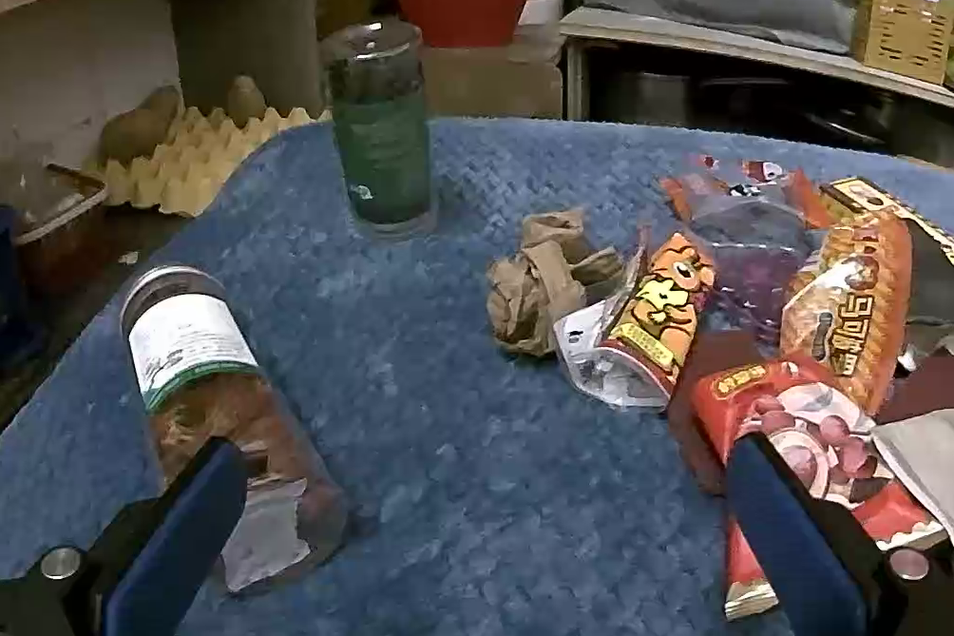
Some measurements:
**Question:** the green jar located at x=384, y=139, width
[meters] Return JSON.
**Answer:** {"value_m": 0.053}

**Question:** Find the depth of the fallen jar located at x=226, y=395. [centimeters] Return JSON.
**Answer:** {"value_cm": 18.6}

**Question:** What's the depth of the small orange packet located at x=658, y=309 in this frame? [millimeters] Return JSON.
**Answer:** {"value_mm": 249}

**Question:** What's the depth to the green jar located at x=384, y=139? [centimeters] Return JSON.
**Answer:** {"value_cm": 31.6}

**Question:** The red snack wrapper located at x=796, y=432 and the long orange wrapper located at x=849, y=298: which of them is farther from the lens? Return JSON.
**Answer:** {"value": "long orange wrapper"}

